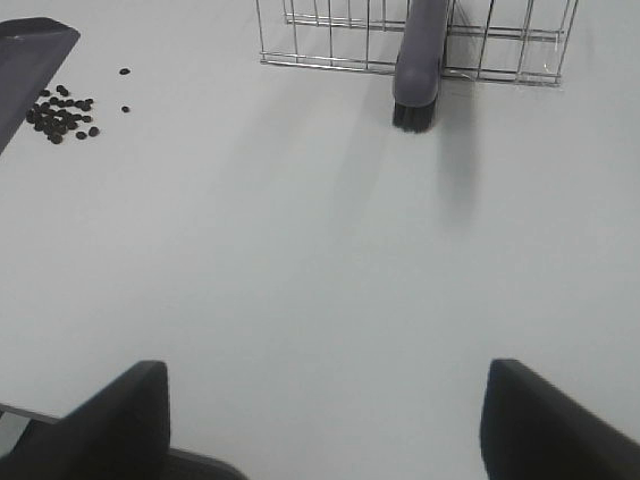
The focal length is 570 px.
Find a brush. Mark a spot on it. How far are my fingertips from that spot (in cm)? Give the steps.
Where the fingertips would meet: pixel (325, 400), depth ~ 12.0 cm
Brush: pixel (421, 68), depth ~ 34.4 cm
Ahead = object depth - fingertip depth = 34.4 - 12.0 = 22.4 cm
Right of the fingertips ~ 5.8 cm
Down from the fingertips ~ -14.2 cm
Total distance = sqrt(ahead**2 + right**2 + down**2) = sqrt(22.4**2 + 5.8**2 + (-14.2)**2) = 27.1 cm
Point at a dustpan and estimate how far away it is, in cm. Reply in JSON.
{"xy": [1, 80], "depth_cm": 59.6}
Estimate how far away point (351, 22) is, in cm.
63.0
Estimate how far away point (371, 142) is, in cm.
51.0
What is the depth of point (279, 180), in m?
0.49
